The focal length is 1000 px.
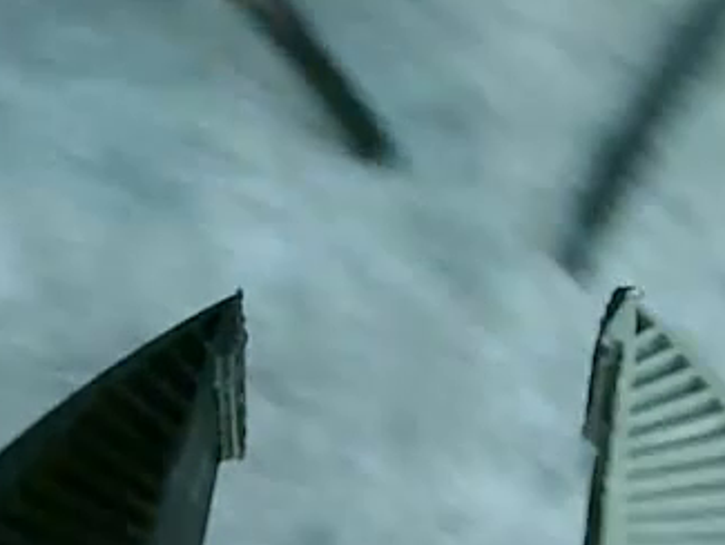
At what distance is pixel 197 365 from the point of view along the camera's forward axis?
11.8cm

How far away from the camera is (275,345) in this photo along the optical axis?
0.150 m

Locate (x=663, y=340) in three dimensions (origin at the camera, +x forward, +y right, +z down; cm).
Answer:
(11.8, 3.4, 0.8)

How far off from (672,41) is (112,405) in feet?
0.303

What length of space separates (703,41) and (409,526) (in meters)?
0.086

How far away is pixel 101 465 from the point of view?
10.0cm

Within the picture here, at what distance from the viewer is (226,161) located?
0.457ft

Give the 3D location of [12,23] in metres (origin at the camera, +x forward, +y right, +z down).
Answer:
(0.128, -0.046, -0.033)

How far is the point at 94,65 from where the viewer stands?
13.2 cm

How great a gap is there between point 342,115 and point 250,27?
1.7 centimetres

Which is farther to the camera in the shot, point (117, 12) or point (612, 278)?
point (612, 278)

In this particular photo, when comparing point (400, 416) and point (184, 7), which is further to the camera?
point (400, 416)

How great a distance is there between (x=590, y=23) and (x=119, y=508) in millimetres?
91

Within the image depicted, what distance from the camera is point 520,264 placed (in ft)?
0.499

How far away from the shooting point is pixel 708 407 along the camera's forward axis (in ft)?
0.351

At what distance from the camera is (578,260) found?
153 mm

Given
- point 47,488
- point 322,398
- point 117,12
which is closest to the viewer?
point 47,488

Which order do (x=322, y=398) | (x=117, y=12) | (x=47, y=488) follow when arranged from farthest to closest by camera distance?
(x=322, y=398) > (x=117, y=12) > (x=47, y=488)

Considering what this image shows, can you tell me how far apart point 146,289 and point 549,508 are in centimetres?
7.4

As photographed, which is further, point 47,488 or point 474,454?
point 474,454

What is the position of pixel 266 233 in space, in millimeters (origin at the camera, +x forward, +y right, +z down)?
(144, -14, -6)

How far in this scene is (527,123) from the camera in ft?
0.475
